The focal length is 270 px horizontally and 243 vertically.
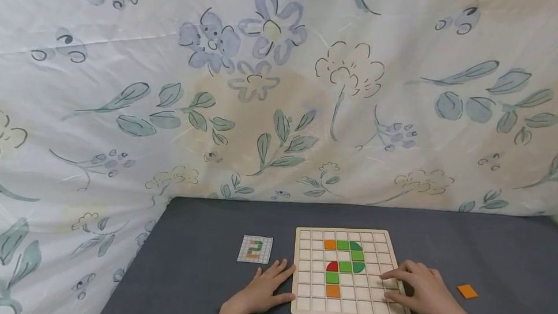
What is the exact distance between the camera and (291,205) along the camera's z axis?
791 mm

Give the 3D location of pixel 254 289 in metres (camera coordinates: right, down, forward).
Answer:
(-0.044, 0.269, 0.483)

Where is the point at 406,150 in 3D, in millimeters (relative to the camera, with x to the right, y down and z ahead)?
(269, -15, 569)

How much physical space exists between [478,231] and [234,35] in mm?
885

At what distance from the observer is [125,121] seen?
46.9 cm

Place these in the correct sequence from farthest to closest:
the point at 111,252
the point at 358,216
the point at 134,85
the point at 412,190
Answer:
the point at 358,216
the point at 412,190
the point at 111,252
the point at 134,85

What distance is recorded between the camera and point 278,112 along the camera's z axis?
558 mm

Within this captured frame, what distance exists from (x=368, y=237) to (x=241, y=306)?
13.59 inches

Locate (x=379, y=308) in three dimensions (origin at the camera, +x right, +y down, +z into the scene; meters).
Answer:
(0.193, 0.322, 0.504)

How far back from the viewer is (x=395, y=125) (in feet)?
1.74

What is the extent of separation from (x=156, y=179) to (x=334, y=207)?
1.611 ft

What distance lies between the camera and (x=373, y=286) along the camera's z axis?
54.1 cm

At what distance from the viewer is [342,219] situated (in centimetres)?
77.6

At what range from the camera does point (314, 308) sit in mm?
513

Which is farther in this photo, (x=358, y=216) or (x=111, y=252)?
(x=358, y=216)

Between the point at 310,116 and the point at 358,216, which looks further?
the point at 358,216

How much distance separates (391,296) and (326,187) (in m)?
0.29

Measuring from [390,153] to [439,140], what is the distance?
0.10 meters

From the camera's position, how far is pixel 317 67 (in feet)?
1.54

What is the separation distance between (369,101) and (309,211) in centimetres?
40.8

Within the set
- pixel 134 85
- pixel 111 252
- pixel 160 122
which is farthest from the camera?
pixel 111 252

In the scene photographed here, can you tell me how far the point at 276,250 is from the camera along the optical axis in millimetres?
632

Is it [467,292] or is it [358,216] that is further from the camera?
[358,216]
